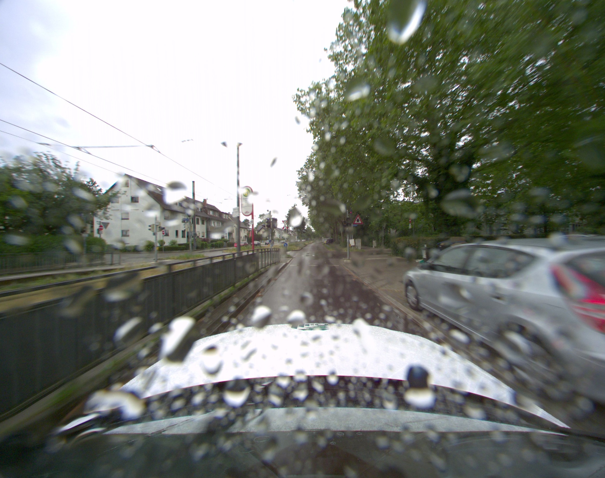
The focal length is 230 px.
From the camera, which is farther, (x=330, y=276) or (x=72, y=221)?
(x=72, y=221)

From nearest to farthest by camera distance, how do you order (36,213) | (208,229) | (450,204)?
1. (450,204)
2. (36,213)
3. (208,229)

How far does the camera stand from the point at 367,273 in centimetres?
971

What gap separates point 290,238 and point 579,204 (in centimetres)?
2737

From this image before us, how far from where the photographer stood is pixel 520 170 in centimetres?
1463

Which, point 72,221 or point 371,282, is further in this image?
point 72,221

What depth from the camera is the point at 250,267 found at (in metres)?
7.96

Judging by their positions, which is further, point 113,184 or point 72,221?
point 113,184

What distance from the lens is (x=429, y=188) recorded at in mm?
13662

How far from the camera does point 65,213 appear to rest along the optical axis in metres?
18.2

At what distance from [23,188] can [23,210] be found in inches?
65.7

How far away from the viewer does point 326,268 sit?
11.8 m

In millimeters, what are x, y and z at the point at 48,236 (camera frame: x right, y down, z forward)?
(-19115, -112, 16747)

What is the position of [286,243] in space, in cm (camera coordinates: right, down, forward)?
(-287, 85, 3198)

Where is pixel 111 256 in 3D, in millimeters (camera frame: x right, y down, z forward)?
(-12888, 1209, 14914)

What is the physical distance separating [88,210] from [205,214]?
30248 millimetres

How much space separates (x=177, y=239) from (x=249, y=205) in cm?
3765

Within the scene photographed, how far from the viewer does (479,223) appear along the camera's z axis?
1184 inches

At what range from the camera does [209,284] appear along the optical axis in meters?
4.68

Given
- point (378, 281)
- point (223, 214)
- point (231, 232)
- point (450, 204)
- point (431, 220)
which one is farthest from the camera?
point (231, 232)

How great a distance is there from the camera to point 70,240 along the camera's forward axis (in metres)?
18.0

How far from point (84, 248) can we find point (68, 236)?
2000mm

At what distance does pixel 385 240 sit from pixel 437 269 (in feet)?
92.2
